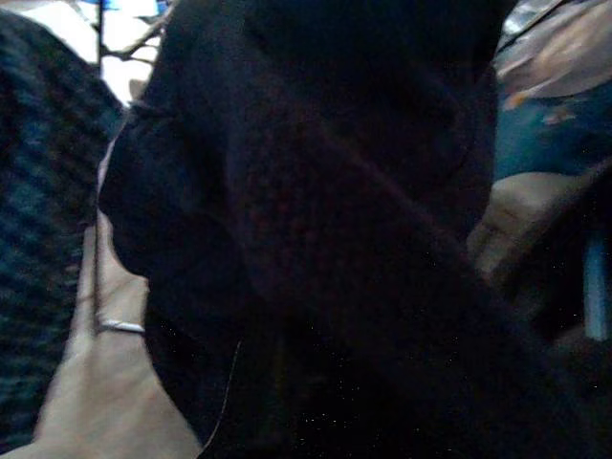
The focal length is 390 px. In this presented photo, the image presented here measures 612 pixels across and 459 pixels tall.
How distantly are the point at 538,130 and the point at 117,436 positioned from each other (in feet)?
2.597

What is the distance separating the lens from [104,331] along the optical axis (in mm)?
724

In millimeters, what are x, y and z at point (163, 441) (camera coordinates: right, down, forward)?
(-228, 348, 618)

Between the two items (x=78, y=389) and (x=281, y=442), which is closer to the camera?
(x=281, y=442)

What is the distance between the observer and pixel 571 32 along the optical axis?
20.58 inches

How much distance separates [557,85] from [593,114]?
6.0 cm

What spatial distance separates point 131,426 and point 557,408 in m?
0.715

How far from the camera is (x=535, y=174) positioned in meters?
0.535

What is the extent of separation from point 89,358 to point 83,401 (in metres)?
0.080

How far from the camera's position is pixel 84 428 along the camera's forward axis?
612mm

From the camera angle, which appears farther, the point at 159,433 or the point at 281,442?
the point at 159,433

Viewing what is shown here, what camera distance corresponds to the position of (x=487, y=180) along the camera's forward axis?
0.105m

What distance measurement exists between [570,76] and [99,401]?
2.789ft

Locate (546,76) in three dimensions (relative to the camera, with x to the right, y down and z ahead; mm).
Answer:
(333, -203, 536)

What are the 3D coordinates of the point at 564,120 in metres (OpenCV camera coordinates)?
(0.355, -0.141, 0.530)

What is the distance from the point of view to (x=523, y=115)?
590 mm

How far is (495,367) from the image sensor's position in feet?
0.202

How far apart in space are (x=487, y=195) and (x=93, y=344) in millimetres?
795

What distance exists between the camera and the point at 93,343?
72.3 centimetres

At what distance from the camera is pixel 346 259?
60 mm
